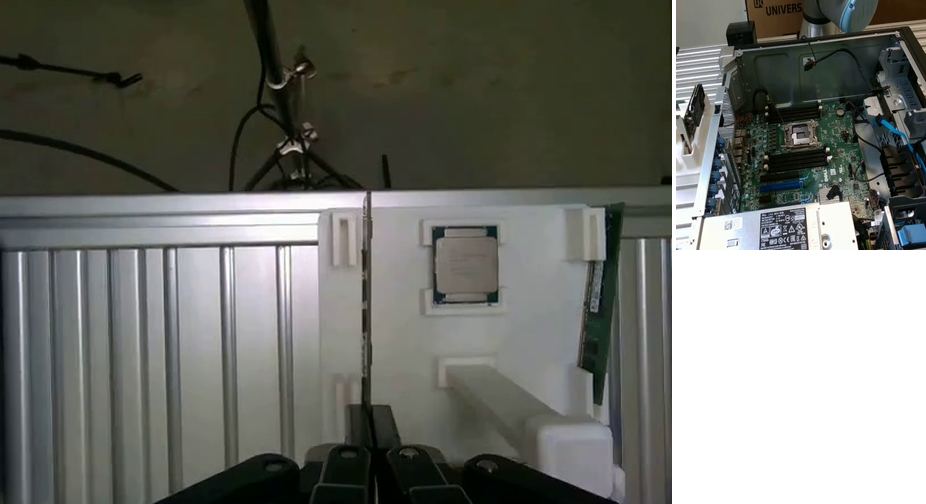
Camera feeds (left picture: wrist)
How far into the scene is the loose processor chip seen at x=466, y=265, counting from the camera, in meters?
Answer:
Around 0.299 meters.
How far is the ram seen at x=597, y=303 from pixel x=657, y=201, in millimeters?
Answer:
Roughly 98 millimeters in a straight line.
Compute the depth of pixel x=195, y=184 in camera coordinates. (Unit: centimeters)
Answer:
Looks like 115.5 centimeters.
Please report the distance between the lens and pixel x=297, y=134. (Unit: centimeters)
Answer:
About 76.4 centimeters.
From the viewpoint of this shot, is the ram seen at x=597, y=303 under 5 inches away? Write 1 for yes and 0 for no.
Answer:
0
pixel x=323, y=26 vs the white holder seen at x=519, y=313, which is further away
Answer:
Pixel x=323, y=26 is the more distant one.
